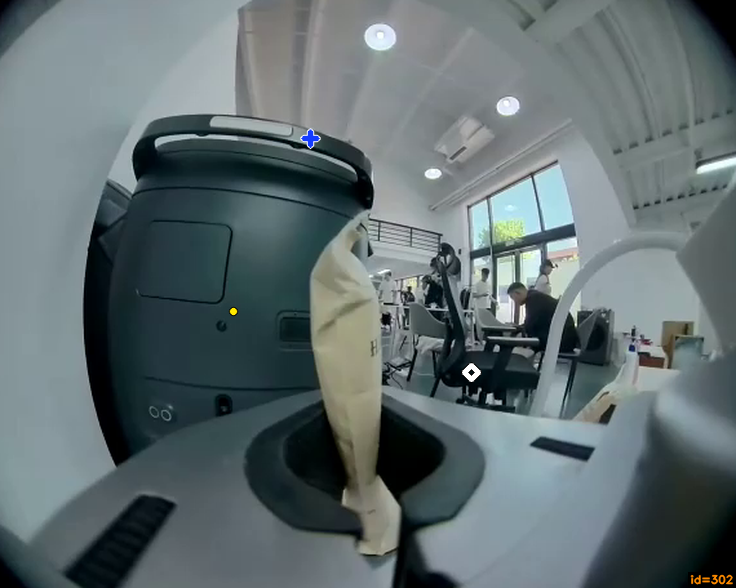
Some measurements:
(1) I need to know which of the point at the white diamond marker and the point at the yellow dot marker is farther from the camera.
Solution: The point at the white diamond marker, by depth.
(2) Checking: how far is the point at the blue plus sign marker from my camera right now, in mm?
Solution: Roughly 243 millimeters.
